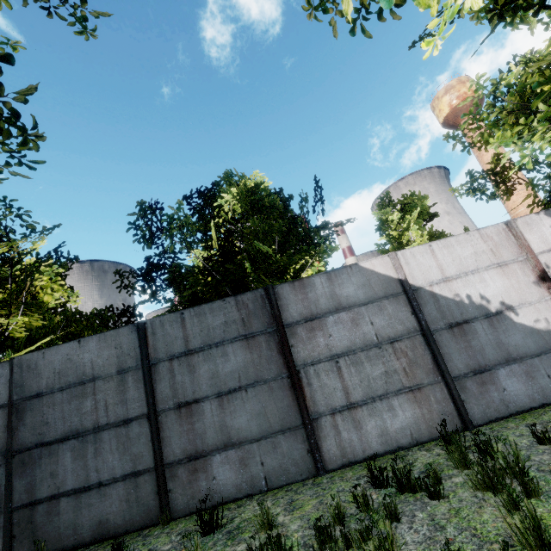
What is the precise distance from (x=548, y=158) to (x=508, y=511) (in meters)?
5.70

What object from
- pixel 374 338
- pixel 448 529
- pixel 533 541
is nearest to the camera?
pixel 533 541

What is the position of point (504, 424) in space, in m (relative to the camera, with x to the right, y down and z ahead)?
(4.13, 2.69, 4.96)

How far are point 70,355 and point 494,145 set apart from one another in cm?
928

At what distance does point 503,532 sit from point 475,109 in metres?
67.2

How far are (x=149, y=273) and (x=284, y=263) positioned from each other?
523 cm

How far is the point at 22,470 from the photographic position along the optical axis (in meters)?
5.30

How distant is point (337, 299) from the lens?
608cm

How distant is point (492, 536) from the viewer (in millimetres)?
2605

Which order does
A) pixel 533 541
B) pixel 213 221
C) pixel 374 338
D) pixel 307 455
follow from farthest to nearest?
pixel 213 221
pixel 374 338
pixel 307 455
pixel 533 541

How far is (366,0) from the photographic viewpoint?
2.64 m

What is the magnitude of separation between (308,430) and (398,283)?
357 cm

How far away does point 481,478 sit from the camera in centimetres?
357

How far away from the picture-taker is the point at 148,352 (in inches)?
229

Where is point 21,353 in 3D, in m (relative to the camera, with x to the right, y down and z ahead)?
(-7.80, 2.39, 8.45)

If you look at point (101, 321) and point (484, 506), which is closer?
point (484, 506)

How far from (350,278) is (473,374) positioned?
3032 mm

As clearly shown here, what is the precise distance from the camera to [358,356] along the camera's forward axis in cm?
568

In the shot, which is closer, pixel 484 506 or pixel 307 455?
pixel 484 506

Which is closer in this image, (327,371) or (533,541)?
(533,541)

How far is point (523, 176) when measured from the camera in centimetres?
4562

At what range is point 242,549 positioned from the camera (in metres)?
3.53

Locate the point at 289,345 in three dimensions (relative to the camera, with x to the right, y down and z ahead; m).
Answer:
(0.29, 1.45, 5.68)
